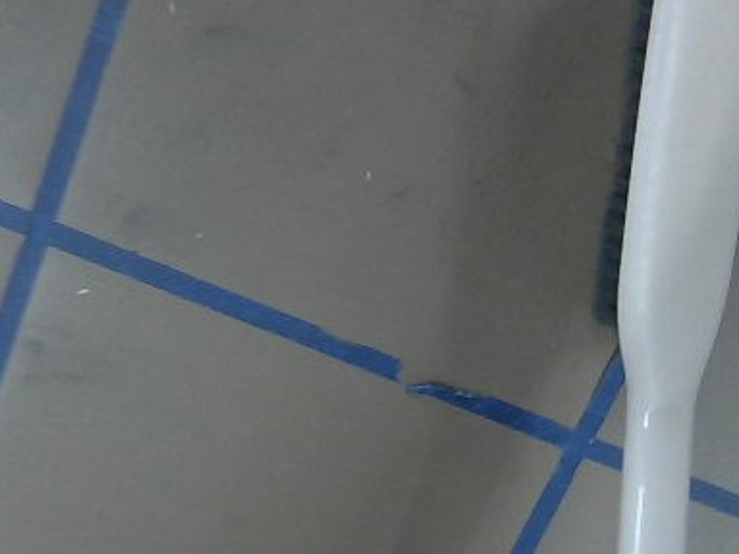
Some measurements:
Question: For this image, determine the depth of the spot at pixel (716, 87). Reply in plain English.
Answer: 30.0cm from the camera.

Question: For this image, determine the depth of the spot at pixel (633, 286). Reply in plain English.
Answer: 31.3cm from the camera.

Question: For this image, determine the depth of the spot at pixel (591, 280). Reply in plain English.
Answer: 36.3cm from the camera.

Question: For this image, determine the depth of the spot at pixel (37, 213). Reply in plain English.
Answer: 35.6cm from the camera.

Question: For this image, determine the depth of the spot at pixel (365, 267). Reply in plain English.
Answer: 36.2cm from the camera.

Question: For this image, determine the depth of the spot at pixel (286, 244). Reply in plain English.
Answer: 36.0cm from the camera.

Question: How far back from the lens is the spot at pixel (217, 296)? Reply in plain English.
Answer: Depth: 36.4cm.

